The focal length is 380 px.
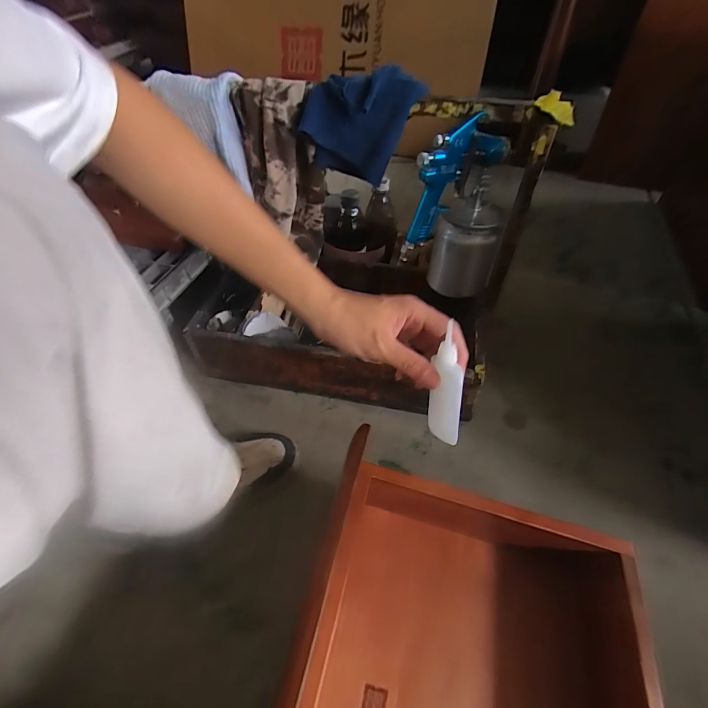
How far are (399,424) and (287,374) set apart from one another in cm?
20.3

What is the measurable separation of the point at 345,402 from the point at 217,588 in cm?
31.8

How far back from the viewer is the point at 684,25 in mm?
820

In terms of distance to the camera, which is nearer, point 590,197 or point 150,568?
point 150,568

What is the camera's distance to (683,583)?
1.545 feet

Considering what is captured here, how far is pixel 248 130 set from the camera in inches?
20.36

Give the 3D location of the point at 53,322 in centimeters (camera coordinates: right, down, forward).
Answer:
(-12.5, -1.3, 15.9)

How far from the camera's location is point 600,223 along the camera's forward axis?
102.6 centimetres

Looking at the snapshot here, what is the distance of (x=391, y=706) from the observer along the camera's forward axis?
1.213 feet

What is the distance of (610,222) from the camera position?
1027 millimetres

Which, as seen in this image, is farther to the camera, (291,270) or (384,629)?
(384,629)

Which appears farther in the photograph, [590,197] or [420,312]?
[590,197]

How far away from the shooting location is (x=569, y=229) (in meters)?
1.012

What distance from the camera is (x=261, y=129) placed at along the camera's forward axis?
50.9 cm

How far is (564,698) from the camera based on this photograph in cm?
42.9

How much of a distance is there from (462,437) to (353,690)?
350 millimetres

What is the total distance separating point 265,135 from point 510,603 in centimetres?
68.3

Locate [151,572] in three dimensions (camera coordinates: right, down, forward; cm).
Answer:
(-25.2, 27.2, 47.4)

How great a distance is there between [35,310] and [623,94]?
4.340 ft

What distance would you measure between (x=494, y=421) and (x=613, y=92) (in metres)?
0.960

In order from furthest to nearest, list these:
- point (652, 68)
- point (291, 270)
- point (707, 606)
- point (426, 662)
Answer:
point (652, 68)
point (707, 606)
point (426, 662)
point (291, 270)

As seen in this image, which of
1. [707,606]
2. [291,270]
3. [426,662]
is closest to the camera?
[291,270]

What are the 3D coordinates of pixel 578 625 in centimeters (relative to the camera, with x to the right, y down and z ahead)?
(27.1, 32.8, 46.1)
